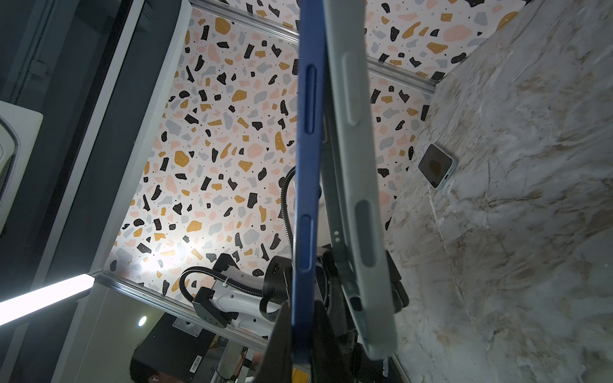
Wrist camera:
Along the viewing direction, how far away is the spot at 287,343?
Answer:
6.9 cm
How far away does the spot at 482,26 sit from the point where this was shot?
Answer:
52.8 cm
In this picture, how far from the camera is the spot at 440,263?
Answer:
41.3 cm
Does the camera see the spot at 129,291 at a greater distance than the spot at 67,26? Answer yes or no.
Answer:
no
